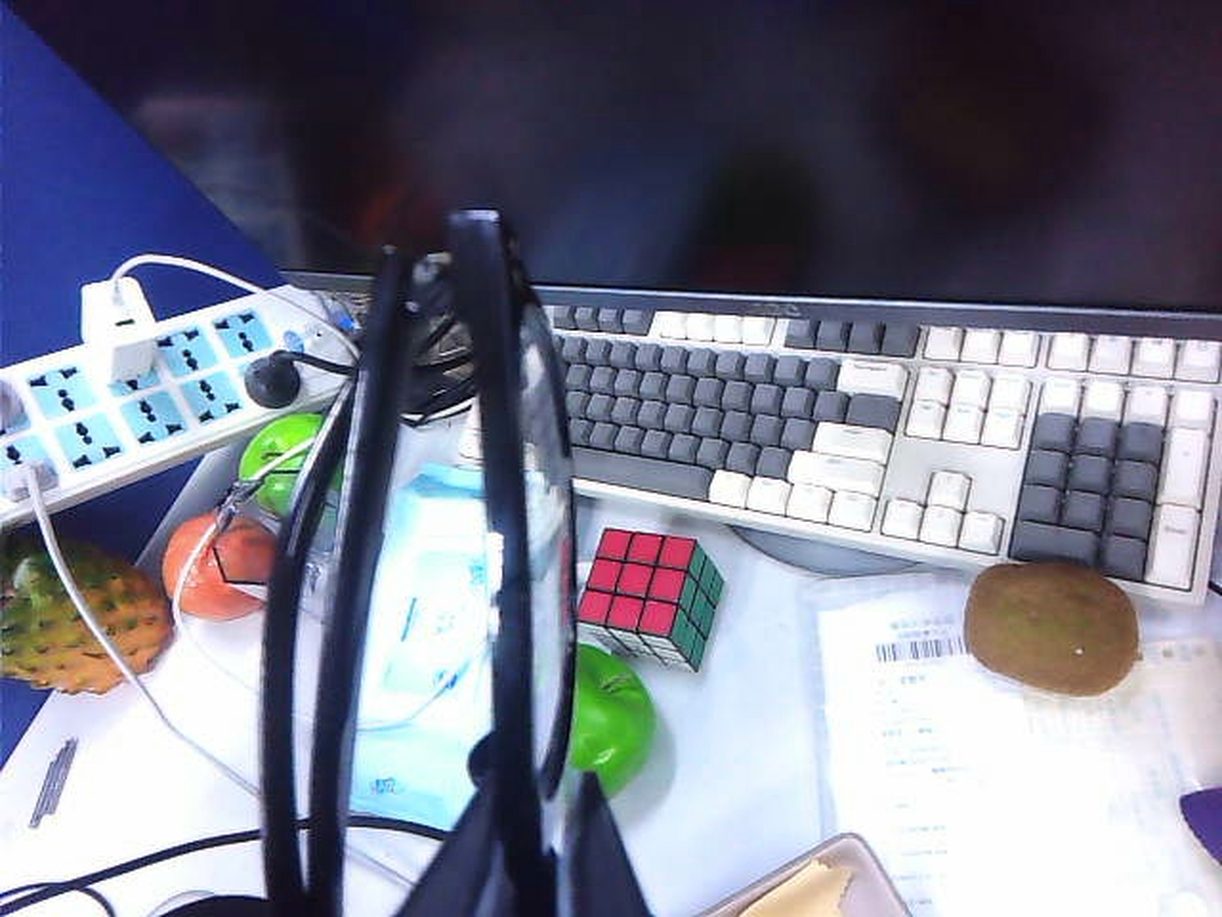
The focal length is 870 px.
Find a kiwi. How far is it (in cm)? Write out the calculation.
Position in the image: (1051, 627)
Endpoints: (1052, 562), (1052, 692)
Apparent size = 692 - 562 = 130 px
True size ~ 5.7 cm
Depth = focal length * true size / apparent size = 870 * 5.7 / 130 = 38.1 cm
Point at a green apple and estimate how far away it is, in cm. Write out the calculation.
Position in the image: (611, 717)
Endpoints: (609, 793), (620, 658)
Apparent size = sqrt((620 - 609)**2 + (793 - 658)**2) = 135 px
True size ~ 6.9 cm
Depth = focal length * true size / apparent size = 870 * 6.9 / 135 = 44.5 cm
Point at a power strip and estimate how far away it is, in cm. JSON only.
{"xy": [155, 383], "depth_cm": 63.0}
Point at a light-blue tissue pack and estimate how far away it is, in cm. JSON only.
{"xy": [430, 633], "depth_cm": 52.2}
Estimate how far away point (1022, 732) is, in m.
0.41
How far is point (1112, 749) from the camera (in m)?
0.39
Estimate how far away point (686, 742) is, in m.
0.47
